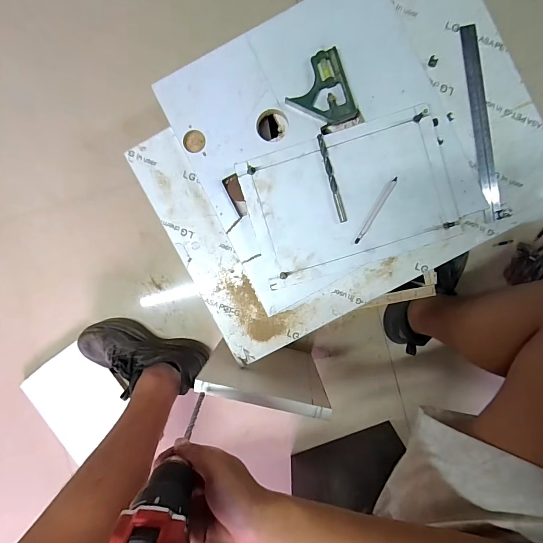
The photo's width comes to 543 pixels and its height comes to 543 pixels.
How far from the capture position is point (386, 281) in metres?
0.566

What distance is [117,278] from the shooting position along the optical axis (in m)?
0.801

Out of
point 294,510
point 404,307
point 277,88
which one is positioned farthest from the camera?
point 404,307

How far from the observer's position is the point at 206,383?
1.641 feet

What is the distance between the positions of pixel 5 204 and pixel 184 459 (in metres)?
0.785

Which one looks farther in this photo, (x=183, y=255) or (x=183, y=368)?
(x=183, y=368)

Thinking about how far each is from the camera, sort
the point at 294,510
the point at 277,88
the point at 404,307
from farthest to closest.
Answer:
the point at 404,307 > the point at 277,88 > the point at 294,510

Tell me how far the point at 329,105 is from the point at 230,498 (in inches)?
20.35

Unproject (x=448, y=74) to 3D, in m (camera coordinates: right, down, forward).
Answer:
(0.272, -0.303, 0.532)

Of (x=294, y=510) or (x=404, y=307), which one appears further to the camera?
(x=404, y=307)

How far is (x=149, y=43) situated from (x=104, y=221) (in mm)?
394

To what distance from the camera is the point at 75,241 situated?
31.69 inches

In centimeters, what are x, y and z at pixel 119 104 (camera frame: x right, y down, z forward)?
(-32.8, -36.1, 74.7)

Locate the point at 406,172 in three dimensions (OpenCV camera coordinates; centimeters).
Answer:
(19.8, -14.6, 50.9)

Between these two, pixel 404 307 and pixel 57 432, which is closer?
pixel 404 307

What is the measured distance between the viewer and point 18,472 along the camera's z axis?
841mm

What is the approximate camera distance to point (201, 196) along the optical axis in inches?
22.31

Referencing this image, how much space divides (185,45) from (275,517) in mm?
878

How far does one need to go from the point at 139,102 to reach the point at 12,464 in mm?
907

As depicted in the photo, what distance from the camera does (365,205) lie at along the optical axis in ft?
1.703

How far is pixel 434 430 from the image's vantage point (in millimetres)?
419

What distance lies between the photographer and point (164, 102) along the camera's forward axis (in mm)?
532

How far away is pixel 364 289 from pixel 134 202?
537mm
